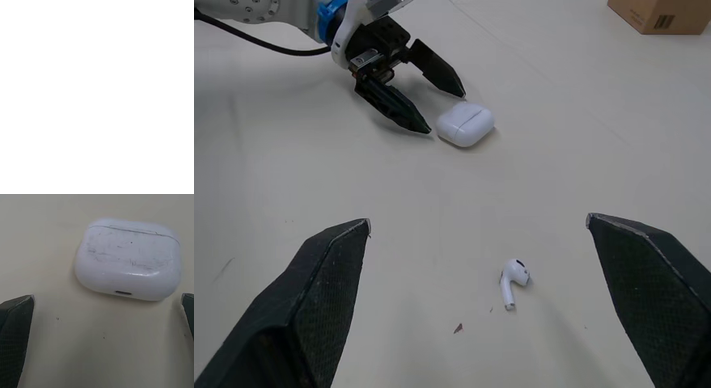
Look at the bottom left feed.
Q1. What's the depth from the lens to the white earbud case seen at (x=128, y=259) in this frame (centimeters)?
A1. About 10.1 cm from the camera.

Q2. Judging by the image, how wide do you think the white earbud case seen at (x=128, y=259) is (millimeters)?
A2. About 49 mm across.

